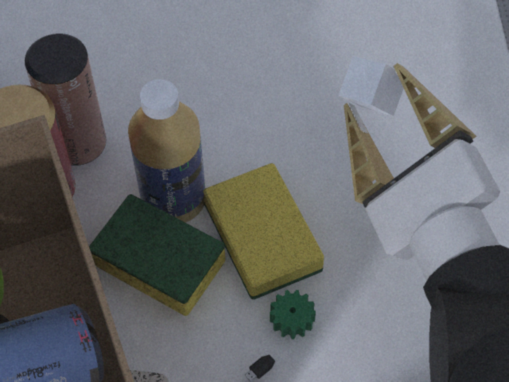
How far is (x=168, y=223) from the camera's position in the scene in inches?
38.20

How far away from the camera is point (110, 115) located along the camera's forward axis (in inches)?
42.01

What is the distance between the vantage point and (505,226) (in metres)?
1.001

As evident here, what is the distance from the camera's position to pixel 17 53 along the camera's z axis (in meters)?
1.107

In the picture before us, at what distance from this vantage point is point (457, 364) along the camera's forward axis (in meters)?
0.756

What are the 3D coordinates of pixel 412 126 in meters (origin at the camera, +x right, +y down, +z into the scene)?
(0.149, -0.061, 1.057)

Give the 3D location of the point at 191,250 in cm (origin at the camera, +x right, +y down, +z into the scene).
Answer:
(-5.4, 5.1, 95.6)

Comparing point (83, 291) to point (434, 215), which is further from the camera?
point (83, 291)

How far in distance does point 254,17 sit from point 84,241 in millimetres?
407

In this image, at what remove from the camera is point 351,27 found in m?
1.119

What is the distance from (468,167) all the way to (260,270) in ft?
0.685

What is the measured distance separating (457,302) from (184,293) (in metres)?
0.253

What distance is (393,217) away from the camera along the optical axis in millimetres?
872

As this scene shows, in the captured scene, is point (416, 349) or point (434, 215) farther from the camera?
point (416, 349)

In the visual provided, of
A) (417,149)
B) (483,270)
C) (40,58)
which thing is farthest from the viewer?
(417,149)

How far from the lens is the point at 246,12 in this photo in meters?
1.131

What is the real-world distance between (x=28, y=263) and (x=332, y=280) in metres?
0.267

